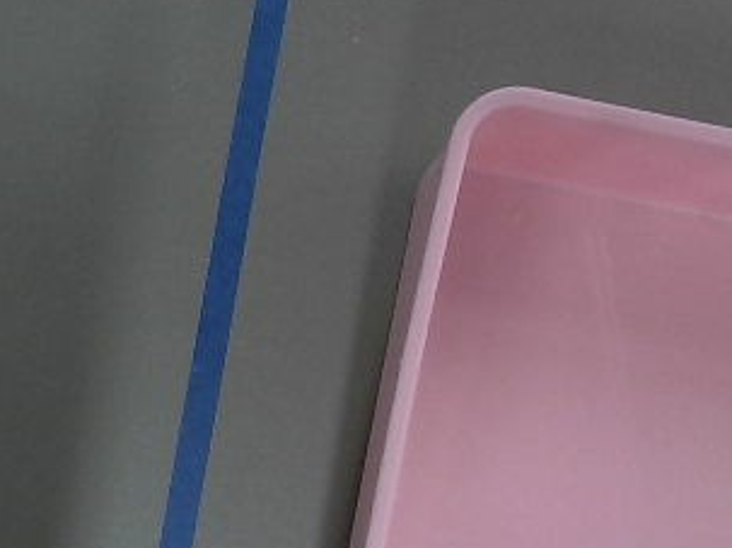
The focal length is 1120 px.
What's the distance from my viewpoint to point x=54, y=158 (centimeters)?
Looks like 33.9 centimeters.
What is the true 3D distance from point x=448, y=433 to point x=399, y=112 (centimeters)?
Best guess: 10.1 centimeters.
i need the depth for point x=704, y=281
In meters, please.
Somewhere near 0.360 meters.
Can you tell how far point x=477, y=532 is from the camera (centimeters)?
Close to 35.7 centimeters.
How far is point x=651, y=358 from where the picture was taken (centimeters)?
Estimated at 36.0 centimeters.
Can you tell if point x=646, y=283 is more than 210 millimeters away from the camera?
Yep
